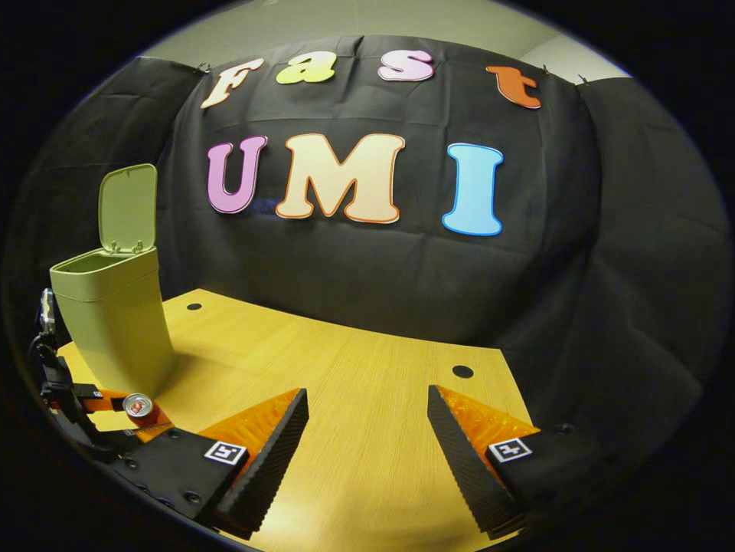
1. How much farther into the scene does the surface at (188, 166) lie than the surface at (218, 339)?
About 18.8 centimeters
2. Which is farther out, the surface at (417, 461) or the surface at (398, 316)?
The surface at (398, 316)
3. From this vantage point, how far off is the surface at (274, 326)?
About 66.4 centimeters
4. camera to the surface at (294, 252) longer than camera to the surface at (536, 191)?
Yes
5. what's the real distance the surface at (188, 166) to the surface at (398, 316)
About 103.8 centimeters
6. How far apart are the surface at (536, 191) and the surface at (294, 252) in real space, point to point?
About 71.4 centimeters
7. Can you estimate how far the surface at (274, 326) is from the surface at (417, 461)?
About 54.2 centimeters
